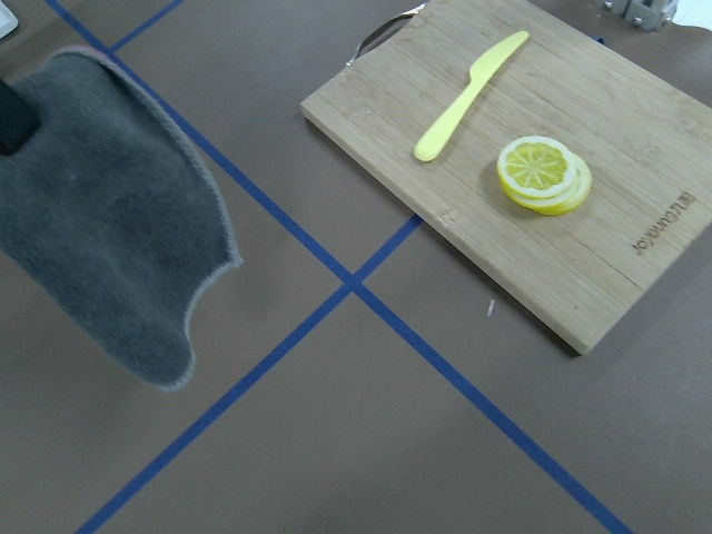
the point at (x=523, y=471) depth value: 352 mm
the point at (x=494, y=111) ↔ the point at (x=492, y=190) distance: 82 mm
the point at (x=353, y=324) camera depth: 409 mm
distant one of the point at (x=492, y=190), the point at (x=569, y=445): The point at (x=492, y=190)
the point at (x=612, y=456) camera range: 348 mm
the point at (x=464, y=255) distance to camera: 421 mm
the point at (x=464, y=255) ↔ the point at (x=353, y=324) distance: 107 mm
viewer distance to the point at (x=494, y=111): 457 mm
